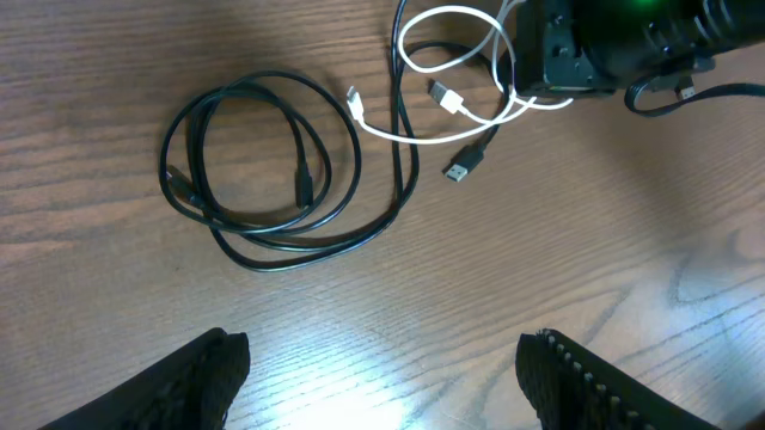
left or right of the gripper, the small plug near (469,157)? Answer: right
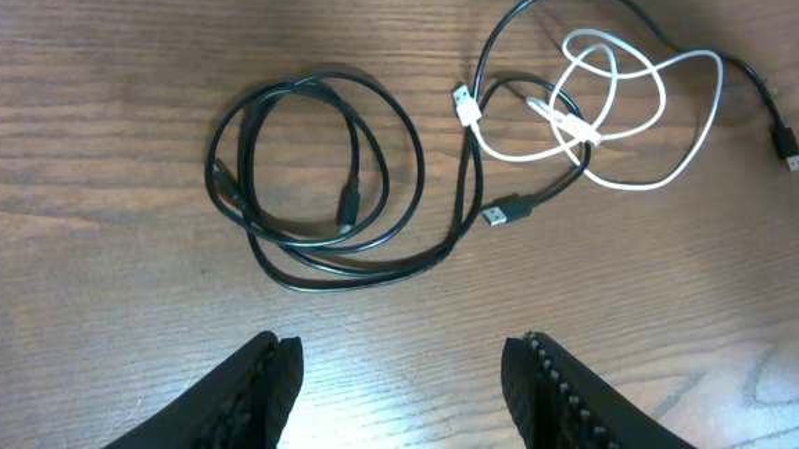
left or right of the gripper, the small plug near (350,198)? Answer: left
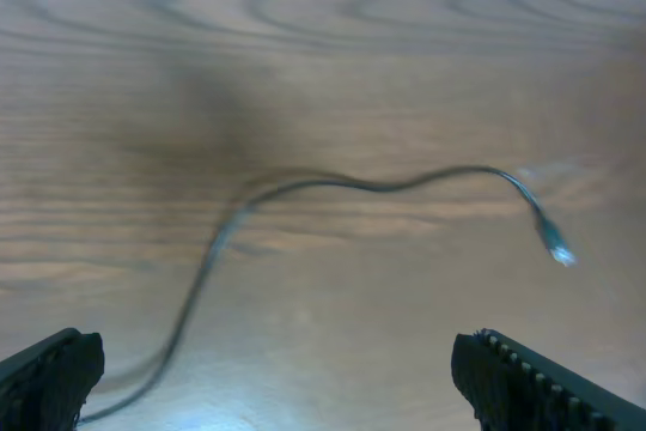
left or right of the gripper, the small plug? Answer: right
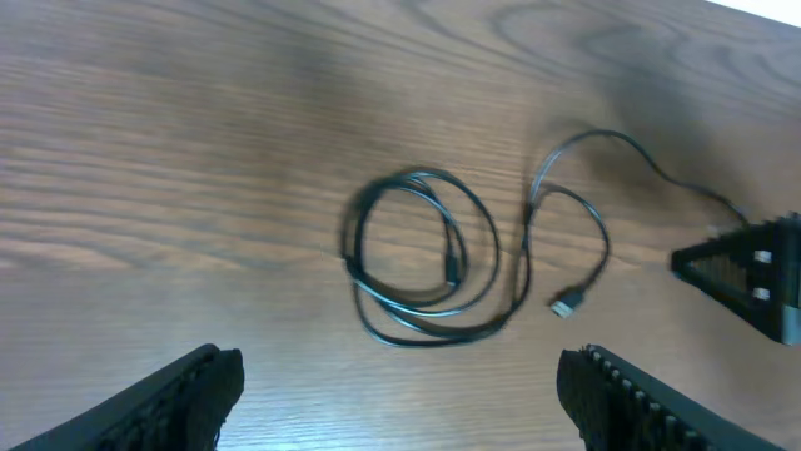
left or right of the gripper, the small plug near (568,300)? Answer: right
